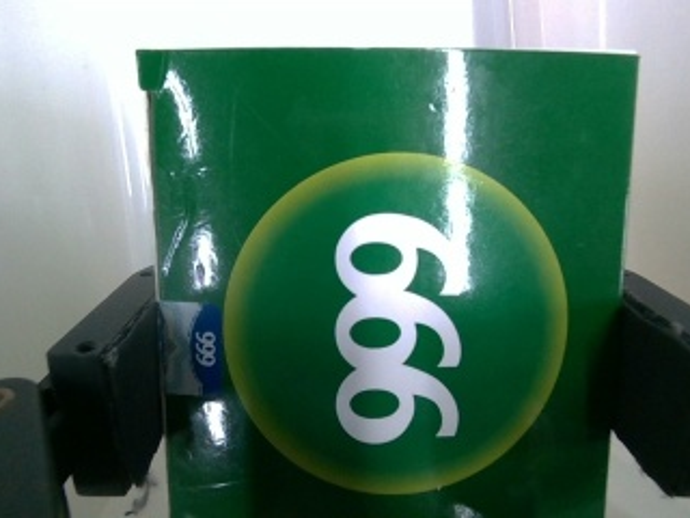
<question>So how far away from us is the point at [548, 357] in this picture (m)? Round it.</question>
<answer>0.07 meters</answer>
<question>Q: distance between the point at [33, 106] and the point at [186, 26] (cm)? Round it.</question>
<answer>6 centimeters</answer>
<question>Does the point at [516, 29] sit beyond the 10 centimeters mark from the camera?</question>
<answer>yes</answer>
